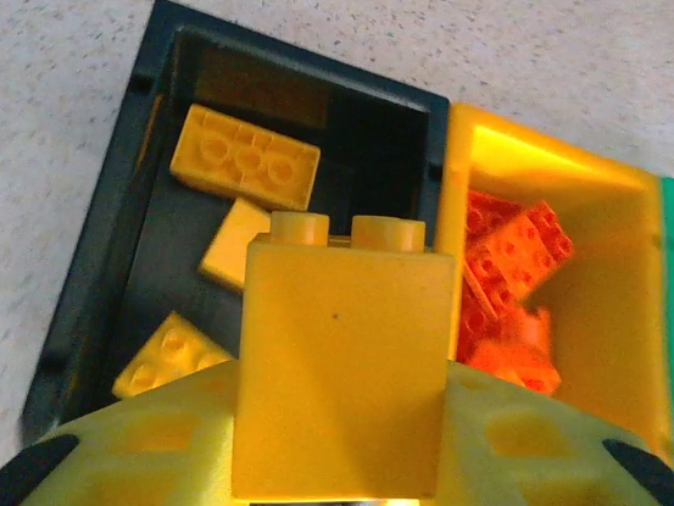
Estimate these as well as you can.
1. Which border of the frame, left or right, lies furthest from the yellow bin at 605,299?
left
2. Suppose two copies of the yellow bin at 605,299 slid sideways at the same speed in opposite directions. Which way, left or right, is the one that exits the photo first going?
right
